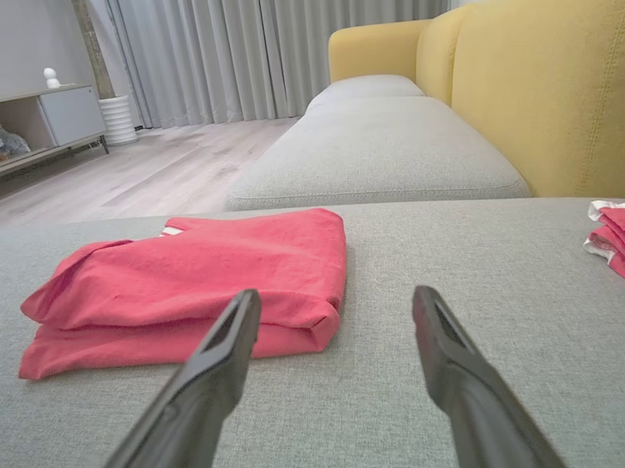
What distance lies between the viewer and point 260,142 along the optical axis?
2733mm

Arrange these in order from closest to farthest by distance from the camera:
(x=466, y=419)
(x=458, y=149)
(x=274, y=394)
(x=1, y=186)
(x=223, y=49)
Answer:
(x=466, y=419)
(x=274, y=394)
(x=458, y=149)
(x=1, y=186)
(x=223, y=49)

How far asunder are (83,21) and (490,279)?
3678 mm

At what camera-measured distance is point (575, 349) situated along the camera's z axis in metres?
0.212

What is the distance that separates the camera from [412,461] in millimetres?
167

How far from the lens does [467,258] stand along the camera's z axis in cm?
31.1

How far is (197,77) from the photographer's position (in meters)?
3.701

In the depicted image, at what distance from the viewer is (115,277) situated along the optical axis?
0.872 feet

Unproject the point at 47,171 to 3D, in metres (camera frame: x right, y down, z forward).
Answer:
(-1.808, -0.425, 2.675)

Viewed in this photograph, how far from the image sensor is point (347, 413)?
0.633ft

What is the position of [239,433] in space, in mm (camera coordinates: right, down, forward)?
(-38, 104, 190)

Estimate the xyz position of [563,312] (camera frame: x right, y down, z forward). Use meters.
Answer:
(0.170, 0.052, 0.242)

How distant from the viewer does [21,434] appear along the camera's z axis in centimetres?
20.7

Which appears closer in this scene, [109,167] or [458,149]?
[458,149]

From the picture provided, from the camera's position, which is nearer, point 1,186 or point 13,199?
point 13,199

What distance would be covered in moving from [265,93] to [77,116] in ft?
5.247

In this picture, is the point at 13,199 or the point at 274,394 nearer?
the point at 274,394

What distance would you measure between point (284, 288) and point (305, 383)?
2.49 inches

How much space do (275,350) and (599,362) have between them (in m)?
0.190

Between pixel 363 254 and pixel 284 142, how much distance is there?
0.661 meters

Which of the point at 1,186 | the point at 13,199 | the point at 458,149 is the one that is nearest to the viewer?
the point at 458,149

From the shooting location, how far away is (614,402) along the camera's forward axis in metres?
0.179

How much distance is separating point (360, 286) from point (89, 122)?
3.097 metres
